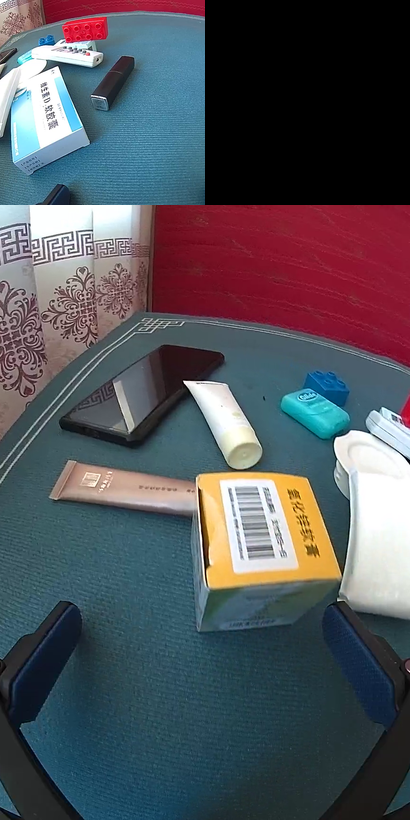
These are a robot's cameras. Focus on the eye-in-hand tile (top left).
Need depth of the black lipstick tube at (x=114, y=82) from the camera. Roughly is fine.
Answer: approximately 0.17 meters
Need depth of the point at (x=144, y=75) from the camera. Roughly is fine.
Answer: approximately 0.19 meters
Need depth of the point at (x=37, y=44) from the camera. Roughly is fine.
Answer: approximately 0.36 meters
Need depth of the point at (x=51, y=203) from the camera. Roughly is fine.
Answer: approximately 0.08 meters
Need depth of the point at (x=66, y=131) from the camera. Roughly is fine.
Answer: approximately 0.12 meters
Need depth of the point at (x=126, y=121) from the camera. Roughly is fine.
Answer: approximately 0.14 meters
